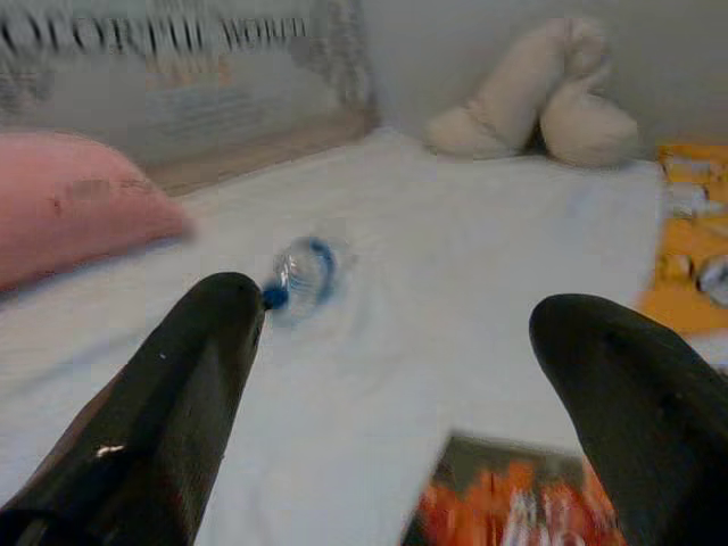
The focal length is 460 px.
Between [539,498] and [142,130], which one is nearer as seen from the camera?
[539,498]

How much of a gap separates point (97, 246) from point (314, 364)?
13.66 inches

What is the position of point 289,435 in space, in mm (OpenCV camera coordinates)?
(-52, 120, 348)

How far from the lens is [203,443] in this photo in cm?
7.3

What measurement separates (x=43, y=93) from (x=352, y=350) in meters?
0.639

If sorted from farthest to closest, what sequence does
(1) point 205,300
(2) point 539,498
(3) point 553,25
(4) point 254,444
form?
(3) point 553,25
(4) point 254,444
(2) point 539,498
(1) point 205,300

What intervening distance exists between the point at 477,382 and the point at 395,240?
310 mm

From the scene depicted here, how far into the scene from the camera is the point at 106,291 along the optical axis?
1.796 feet

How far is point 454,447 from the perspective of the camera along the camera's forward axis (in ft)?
1.069

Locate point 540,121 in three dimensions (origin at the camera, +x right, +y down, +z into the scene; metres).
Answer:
(0.404, -0.342, 1.027)

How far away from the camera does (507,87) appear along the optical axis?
1021mm

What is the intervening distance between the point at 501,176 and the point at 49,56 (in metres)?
0.793

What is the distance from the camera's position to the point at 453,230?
2.275ft

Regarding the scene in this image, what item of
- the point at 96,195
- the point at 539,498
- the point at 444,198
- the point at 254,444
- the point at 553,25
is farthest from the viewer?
the point at 553,25

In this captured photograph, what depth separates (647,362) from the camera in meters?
0.070

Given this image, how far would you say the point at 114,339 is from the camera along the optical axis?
0.464 meters

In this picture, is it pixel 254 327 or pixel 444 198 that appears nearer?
pixel 254 327

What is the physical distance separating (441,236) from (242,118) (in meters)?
0.570

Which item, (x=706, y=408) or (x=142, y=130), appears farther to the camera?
(x=142, y=130)

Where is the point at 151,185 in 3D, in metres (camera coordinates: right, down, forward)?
(-0.283, -0.121, 0.635)

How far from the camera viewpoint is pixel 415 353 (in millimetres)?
431

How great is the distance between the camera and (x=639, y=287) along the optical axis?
1.707 feet

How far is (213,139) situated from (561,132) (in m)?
0.729
